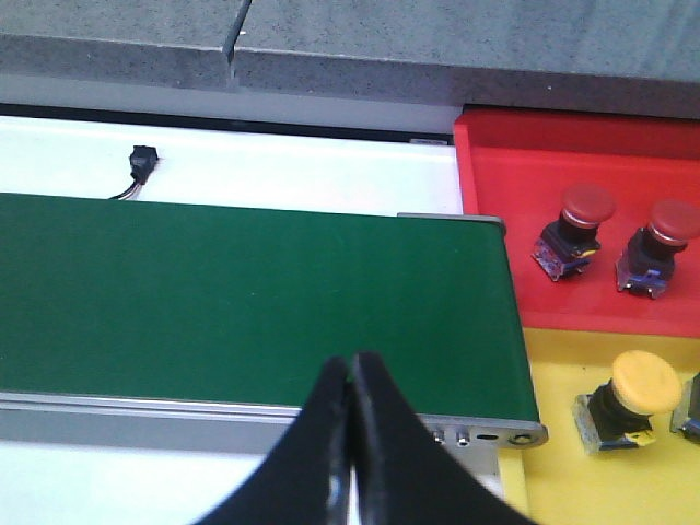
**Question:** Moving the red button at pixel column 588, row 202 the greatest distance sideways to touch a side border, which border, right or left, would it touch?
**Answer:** left

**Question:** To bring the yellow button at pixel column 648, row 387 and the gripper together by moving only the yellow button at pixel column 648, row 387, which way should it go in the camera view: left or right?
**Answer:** left

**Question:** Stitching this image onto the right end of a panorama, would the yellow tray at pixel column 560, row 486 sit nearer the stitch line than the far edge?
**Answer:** no

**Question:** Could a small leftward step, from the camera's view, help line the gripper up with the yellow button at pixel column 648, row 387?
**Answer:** no

